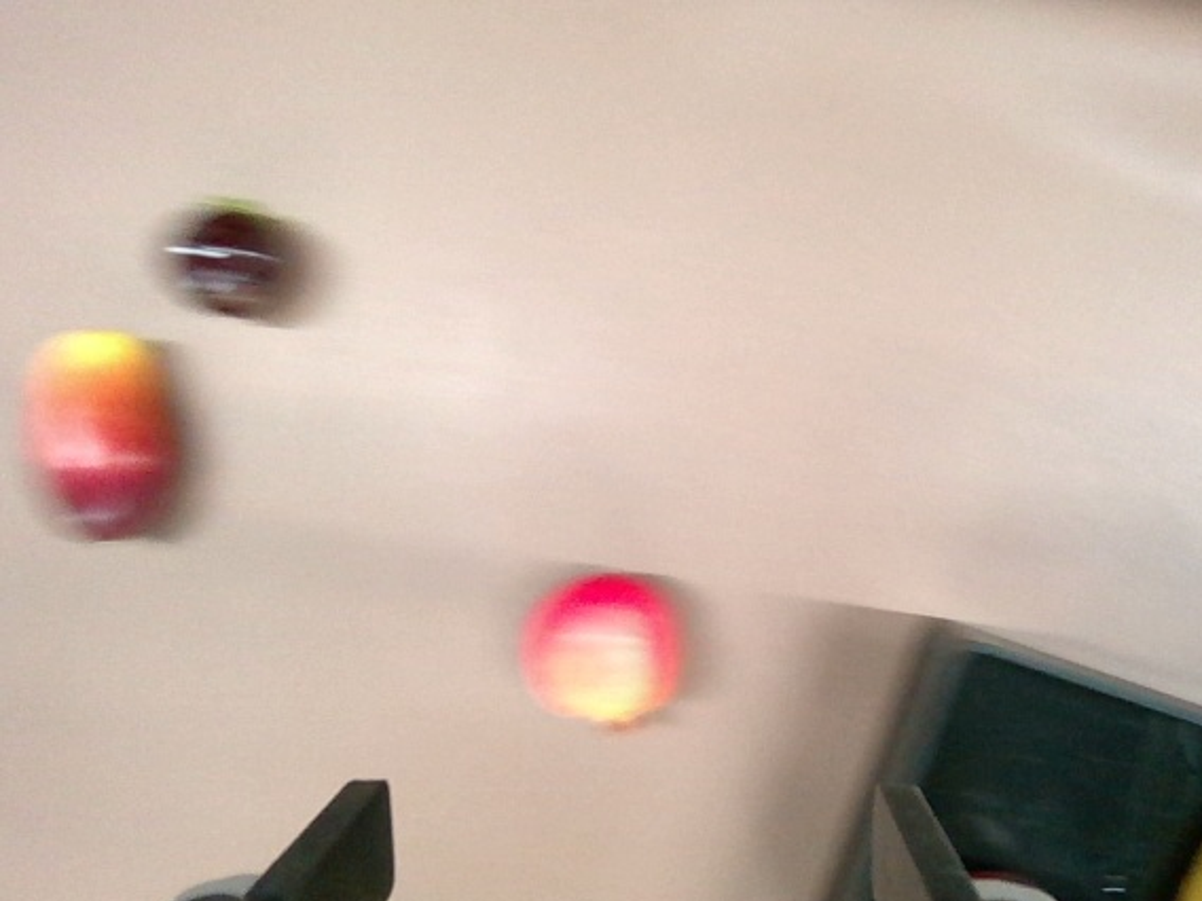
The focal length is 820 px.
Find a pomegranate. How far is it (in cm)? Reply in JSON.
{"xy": [604, 648], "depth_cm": 40.7}
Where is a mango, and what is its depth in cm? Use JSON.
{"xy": [96, 430], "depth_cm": 45.0}
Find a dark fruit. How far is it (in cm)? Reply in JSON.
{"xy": [233, 259], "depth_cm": 43.5}
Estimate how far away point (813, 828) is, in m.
0.476
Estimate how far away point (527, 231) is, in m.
0.461
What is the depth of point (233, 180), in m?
0.477
